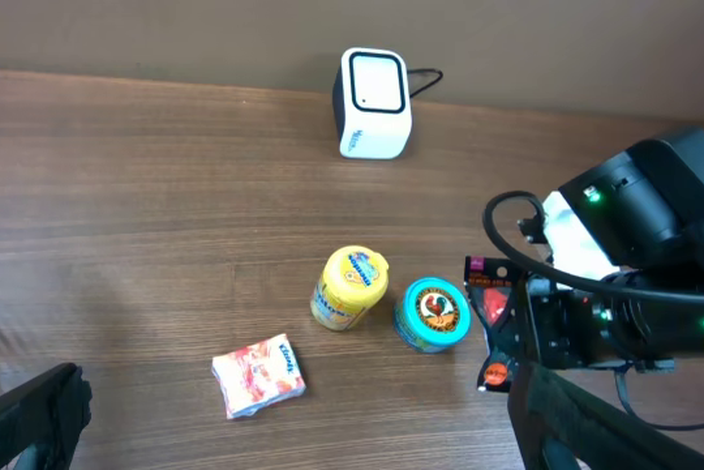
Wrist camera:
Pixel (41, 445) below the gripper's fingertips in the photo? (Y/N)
Y
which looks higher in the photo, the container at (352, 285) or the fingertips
the container at (352, 285)
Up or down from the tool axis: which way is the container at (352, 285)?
down
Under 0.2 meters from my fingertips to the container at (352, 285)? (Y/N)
N
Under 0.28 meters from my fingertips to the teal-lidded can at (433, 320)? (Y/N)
N
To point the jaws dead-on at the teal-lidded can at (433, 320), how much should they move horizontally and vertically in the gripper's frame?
right: 0.135 meters, then down: 0.190 meters
